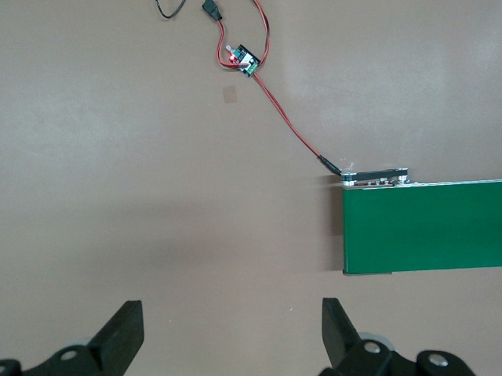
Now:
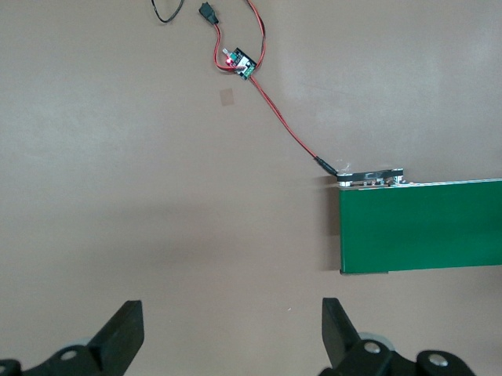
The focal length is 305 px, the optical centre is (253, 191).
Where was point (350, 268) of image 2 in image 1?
[353, 268]
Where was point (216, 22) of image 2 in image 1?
[219, 18]
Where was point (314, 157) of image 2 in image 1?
[318, 155]
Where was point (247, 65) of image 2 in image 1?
[250, 62]
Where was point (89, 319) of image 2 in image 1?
[88, 318]
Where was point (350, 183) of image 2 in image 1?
[354, 183]
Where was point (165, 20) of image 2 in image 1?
[167, 16]
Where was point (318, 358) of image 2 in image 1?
[319, 358]
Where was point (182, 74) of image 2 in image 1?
[184, 70]
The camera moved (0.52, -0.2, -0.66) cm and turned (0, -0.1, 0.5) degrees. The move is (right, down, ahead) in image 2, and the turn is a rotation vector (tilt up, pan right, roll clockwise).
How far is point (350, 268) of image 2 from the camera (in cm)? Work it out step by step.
Match in image 1: (353, 268)
Lens distortion: small
With the camera's turn undone = (353, 268) rotated by (0, 0.1, -0.5) degrees = (354, 267)
Shift in x = 354 - 350 = 4 px, too small to triangulate
Depth by eye ≈ 53.2 cm
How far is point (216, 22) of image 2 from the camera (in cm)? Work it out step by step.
Match in image 1: (219, 18)
Lens distortion: small
With the camera's turn undone = (219, 18) rotated by (0, 0.1, -0.5) degrees = (218, 18)
Shift in y = 18 - 22 = -4 px, too small to triangulate
Depth by eye ≈ 53.8 cm
